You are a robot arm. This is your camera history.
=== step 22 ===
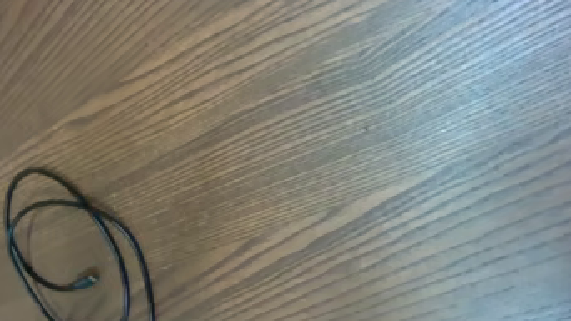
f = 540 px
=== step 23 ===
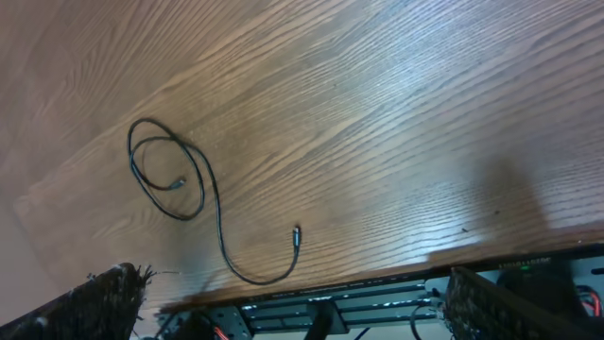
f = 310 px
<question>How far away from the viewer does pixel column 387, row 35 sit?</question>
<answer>about 0.318 m</answer>
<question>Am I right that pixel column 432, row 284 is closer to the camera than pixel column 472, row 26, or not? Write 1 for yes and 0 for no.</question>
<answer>0</answer>
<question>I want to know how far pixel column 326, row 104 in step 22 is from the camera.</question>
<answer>about 0.383 m</answer>
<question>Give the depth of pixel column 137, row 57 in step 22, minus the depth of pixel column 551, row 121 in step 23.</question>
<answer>0.165 m</answer>
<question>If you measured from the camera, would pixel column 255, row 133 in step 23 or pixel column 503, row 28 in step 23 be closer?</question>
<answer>pixel column 503, row 28 in step 23</answer>
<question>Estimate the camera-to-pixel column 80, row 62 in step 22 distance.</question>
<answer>about 0.474 m</answer>
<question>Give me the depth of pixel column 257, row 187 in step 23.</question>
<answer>about 0.445 m</answer>
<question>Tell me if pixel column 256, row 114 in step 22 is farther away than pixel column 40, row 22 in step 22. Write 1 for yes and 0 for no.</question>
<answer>0</answer>
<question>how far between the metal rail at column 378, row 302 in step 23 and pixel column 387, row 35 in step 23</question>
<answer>about 0.320 m</answer>
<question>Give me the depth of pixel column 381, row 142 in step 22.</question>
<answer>about 0.370 m</answer>
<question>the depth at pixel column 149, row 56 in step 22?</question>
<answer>about 0.441 m</answer>
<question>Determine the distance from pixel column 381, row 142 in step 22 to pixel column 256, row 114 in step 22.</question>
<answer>about 0.096 m</answer>
